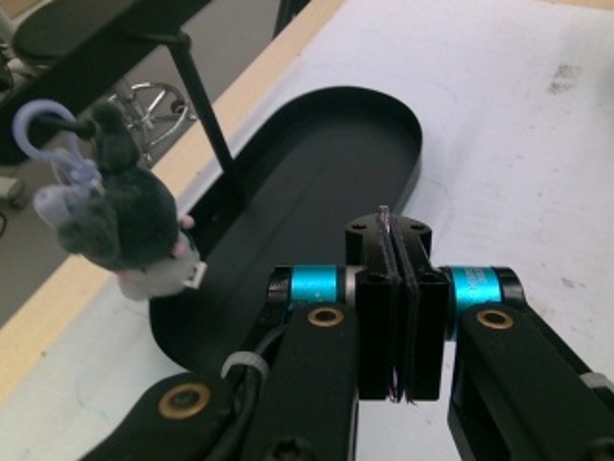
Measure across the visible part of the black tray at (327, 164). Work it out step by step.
True span ≈ 29.2 cm
Edge pixels: (156, 336), (398, 102)
Span in pixels = √((398 − 156)² + (336 − 102)²) = 337 px
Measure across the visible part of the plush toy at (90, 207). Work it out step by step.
True span ≈ 5.7 cm
Edge pixels: (57, 230), (146, 171)
Span in pixels = √((146 − 57)² + (230 − 171)²) = 107 px
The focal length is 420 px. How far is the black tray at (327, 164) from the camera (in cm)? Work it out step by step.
Distance = focal length × true span ÷ span in pixels = 420 × 29.2 ÷ 337 = 36.4 cm
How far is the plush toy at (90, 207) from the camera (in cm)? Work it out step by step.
Distance = focal length × true span ÷ span in pixels = 420 × 5.7 ÷ 107 = 22.4 cm
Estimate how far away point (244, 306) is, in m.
0.323
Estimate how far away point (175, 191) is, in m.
0.417
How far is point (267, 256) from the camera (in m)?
0.347
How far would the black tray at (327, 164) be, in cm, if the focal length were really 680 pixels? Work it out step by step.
Distance = focal length × true span ÷ span in pixels = 680 × 29.2 ÷ 337 = 58.9 cm
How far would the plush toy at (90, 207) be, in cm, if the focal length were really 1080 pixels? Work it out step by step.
Distance = focal length × true span ÷ span in pixels = 1080 × 5.7 ÷ 107 = 57.5 cm
